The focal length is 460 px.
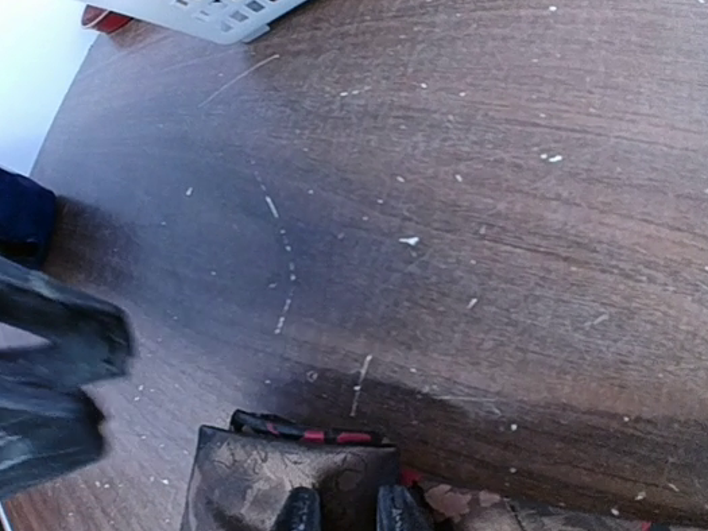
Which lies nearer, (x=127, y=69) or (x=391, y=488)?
(x=391, y=488)

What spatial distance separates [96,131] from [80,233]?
9.8cm

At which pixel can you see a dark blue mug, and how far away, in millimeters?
(4, 209), 263 millimeters

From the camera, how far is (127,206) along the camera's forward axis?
0.787ft

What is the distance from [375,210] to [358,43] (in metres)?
0.078

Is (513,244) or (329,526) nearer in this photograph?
(329,526)

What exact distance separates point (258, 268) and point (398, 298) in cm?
5.9

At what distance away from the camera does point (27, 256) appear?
0.285 metres

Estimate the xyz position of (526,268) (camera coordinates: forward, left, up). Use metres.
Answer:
(0.112, -0.044, -0.001)

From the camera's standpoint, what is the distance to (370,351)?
0.130 m

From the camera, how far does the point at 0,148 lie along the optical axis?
1.326 feet

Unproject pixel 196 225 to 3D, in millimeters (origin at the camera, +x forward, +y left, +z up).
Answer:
(194, 69, 18)

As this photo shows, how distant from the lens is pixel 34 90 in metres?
0.420

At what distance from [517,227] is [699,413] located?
66 mm

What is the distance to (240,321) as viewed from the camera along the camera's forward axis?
162 mm

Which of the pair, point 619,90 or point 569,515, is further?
point 619,90

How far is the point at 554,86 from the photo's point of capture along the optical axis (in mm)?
120

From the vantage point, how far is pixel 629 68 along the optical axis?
108 millimetres
